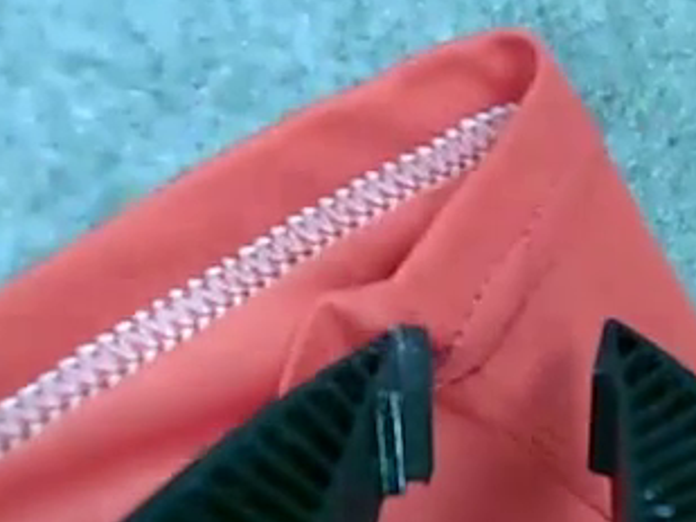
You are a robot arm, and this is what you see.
Guess how far the spot at (239, 32) is from the lens.
=> The spot at (239, 32) sits about 13.8 cm away.
Determine whether the spot at (257, 77) is positioned farther from the camera than the spot at (667, 491).
=> Yes.
Next, the distance between the spot at (156, 372) and the spot at (197, 19).
=> That's roughly 4.6 cm.
